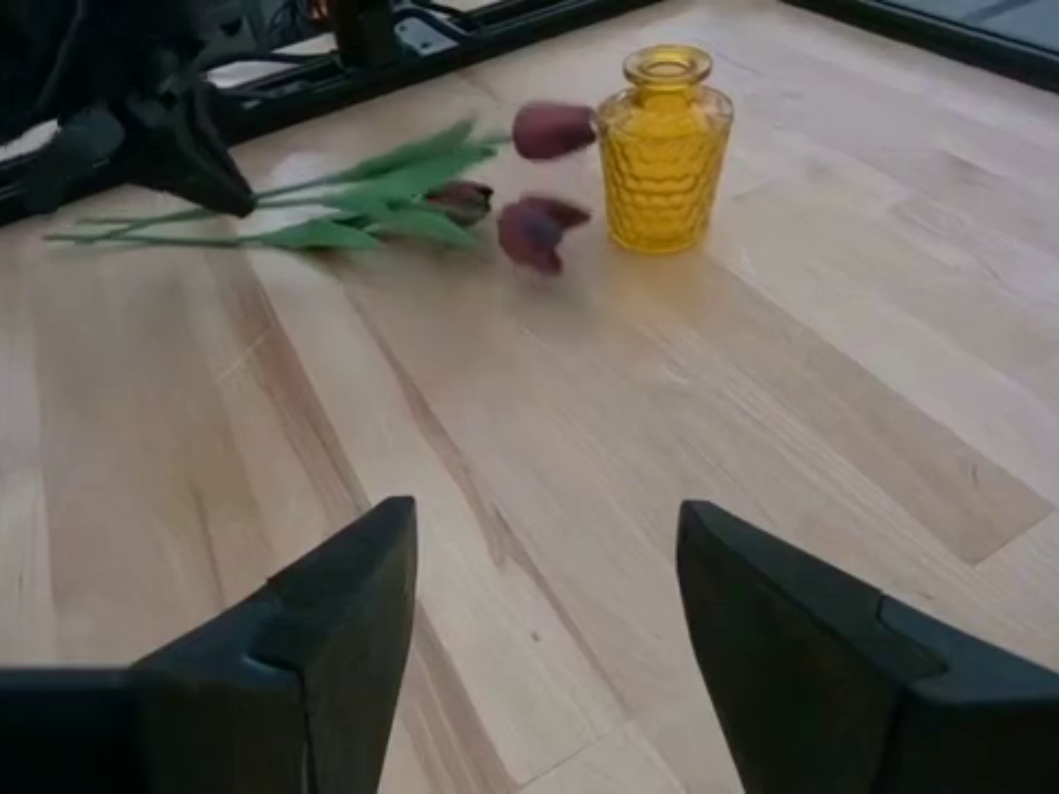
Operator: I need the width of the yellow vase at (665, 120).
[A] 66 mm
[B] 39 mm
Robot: [A]
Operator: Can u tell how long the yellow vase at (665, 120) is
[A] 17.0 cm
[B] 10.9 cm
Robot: [B]
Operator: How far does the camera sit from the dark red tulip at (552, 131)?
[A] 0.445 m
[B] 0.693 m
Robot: [A]
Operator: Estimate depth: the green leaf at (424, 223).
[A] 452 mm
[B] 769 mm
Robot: [A]
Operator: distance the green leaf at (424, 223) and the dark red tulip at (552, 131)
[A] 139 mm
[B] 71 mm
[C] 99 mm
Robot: [C]
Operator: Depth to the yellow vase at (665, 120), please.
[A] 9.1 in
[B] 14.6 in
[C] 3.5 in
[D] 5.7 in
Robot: [B]
